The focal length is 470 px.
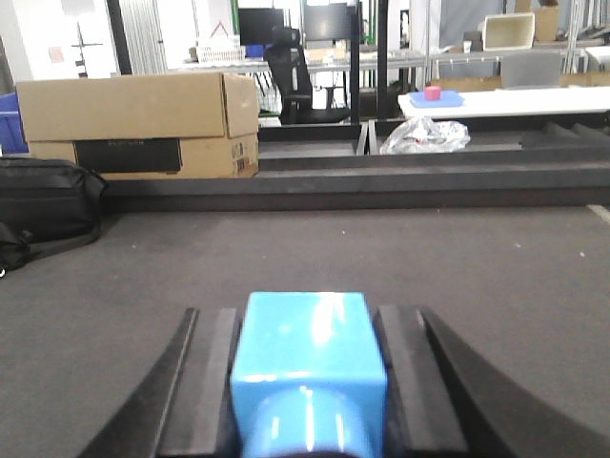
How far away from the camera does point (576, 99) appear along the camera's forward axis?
6.645 feet

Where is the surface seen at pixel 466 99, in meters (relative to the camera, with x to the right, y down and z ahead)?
(0.762, -0.539, 2.225)

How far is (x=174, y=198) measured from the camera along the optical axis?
3.380ft

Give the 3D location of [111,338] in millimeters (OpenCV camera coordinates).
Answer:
(-259, 166, 637)

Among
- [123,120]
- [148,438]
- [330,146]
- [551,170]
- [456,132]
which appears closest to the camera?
[148,438]

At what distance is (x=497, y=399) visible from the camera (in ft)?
0.249

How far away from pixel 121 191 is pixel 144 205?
56mm

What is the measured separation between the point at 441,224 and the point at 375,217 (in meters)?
0.129

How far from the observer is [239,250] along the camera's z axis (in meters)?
0.848

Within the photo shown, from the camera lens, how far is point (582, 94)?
210.4cm

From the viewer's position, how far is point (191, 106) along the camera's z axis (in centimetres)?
97.4

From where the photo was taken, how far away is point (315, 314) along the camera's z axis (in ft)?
0.343

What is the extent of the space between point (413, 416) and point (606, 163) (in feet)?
4.238

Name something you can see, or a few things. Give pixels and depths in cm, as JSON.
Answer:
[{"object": "blue tray", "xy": [448, 99], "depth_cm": 219.3}]

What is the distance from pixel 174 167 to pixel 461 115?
1266 millimetres

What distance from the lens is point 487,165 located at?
118.0cm

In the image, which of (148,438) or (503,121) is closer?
(148,438)

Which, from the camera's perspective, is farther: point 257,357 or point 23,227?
point 23,227
